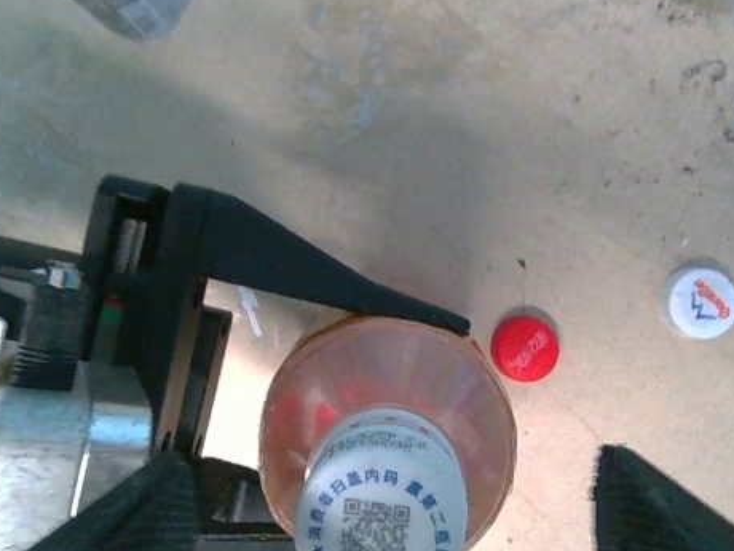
Where along the depth axis is the white cap at <701, 301>, counting from the camera? (in centimetres)
27.5 cm

The surface at <524, 548> or the pale bluish-white cap at <382, 537>, farther from camera?
the surface at <524, 548>

I'm trying to figure out if the red cap at <525, 347> or the surface at <177, 361> is closer to the camera. Which?
the surface at <177, 361>

What depth would a depth sensor at the camera report for the surface at <153, 163>? (in centimetres)
30.1 cm

distance from the white cap at <701, 301> to the surface at <634, 23>? (in centimetres)
13.4 cm

